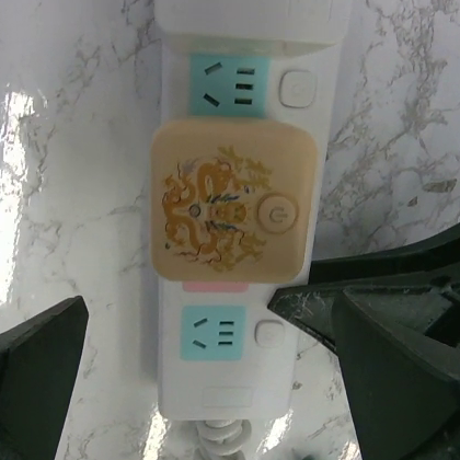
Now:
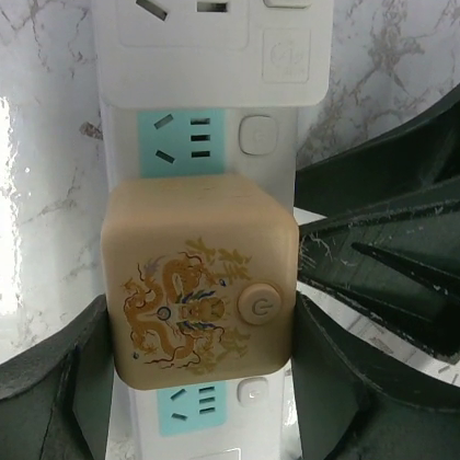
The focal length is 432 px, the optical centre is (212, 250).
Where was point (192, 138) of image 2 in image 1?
moved
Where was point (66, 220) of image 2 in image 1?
[129, 223]
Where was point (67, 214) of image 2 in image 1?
[131, 217]
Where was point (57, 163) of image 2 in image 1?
[131, 174]
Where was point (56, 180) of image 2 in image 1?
[127, 187]
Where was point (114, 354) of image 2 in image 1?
on the gripper
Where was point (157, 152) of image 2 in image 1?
moved
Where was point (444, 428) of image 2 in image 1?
on the gripper
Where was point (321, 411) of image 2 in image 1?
on the gripper
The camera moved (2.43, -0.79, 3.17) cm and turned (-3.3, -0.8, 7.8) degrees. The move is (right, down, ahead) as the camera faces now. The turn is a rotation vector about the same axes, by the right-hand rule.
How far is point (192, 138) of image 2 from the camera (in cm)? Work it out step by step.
Match in image 1: it moved, so can't triangulate
Depth by eye ≈ 16.5 cm
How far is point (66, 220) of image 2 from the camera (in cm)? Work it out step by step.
Match in image 1: (129, 223)
Lens distortion: small
With the camera's turn undone = (129, 223) rotated by (3.3, 0.8, -7.8) degrees = (130, 209)
Parallax in x = 130 − 66 = 64 px
Pixels from centre = 130 − 212 = -82 px
Depth = (focal length × move right − pixels from centre × move ahead) ÷ parallax = (432 × 2.43 − (-82) × 3.17) ÷ 64 = (1049.76 − (-259.94)) ÷ 64 = 1309.7 ÷ 64 = 20.5 cm
